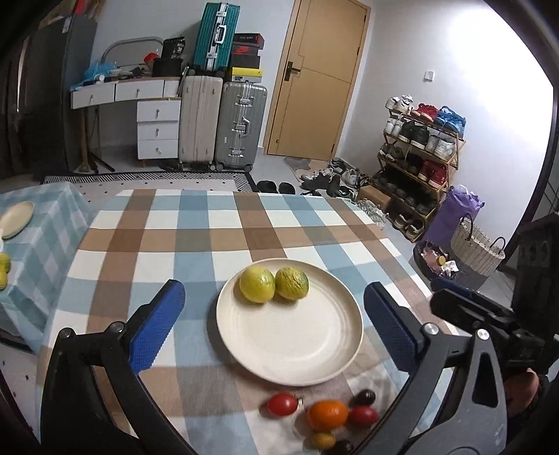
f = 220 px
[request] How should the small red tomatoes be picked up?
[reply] Grip them gently so their soft skin doesn't get crushed or split.
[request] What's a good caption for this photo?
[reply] A gripper reaches over a checked tablecloth with a white plate and small fruits and vegetables, in a room with suitcases and a shoe rack.
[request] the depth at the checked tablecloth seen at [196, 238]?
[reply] About 47.6 centimetres
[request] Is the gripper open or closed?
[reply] It's open
